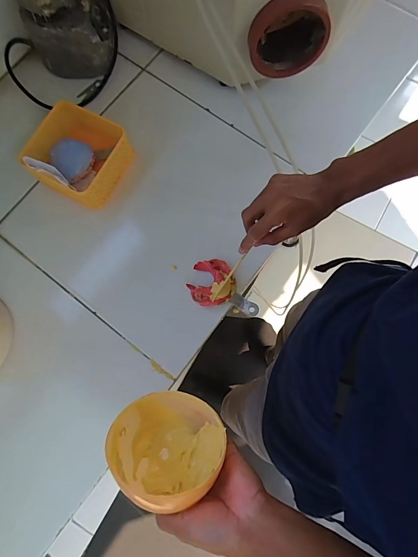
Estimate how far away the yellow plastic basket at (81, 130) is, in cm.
51.9
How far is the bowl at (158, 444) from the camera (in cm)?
35.3
